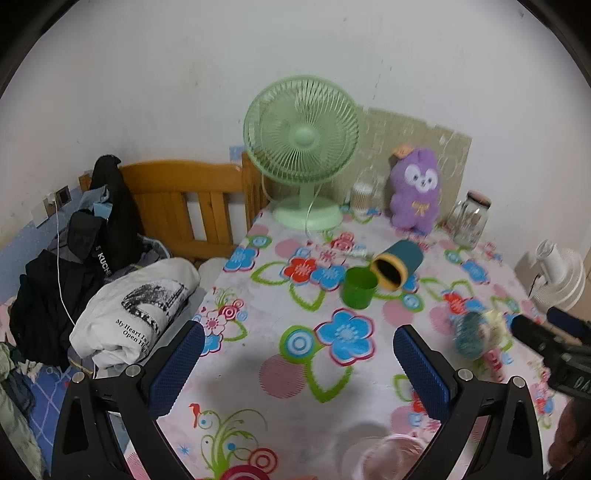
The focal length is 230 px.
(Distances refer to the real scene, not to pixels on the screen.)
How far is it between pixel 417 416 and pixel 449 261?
0.365 meters

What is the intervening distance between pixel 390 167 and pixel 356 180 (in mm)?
104

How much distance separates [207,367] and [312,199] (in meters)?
0.424

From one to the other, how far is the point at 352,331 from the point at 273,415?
0.511ft

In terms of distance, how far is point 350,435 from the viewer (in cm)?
18.3

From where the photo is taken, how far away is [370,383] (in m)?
0.235

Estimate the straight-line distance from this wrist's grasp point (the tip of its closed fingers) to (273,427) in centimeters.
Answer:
16.0

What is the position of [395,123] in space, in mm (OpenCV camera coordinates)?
(252, -344, 472)

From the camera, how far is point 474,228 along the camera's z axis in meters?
0.439

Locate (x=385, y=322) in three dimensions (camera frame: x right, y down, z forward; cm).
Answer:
(13.0, 9.5, 31.0)

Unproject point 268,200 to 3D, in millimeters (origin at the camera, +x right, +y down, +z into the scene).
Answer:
(-83, -163, 628)

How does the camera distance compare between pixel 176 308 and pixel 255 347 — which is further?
pixel 176 308

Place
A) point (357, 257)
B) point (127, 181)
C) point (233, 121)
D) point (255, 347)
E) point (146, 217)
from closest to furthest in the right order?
point (255, 347) < point (357, 257) < point (233, 121) < point (127, 181) < point (146, 217)

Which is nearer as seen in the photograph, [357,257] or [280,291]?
[280,291]

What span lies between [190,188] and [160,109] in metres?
0.301

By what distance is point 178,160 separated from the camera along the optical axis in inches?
23.06

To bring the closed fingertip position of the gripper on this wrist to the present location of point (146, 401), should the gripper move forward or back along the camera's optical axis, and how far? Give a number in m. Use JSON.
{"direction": "back", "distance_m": 0.079}

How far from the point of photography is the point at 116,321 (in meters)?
0.325

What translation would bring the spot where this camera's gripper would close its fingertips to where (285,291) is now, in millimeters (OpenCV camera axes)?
(-19, 18, 228)

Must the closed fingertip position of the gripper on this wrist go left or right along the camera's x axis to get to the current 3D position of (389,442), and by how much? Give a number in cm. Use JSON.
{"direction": "right", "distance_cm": 9.6}

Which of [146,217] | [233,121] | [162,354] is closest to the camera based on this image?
[162,354]

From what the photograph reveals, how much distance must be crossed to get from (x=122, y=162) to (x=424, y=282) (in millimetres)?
1041

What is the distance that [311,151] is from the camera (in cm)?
36.3

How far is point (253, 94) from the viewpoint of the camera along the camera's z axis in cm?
47.8

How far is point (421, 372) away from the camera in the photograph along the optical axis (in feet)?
0.248

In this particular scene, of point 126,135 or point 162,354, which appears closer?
point 162,354

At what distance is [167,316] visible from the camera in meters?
0.425
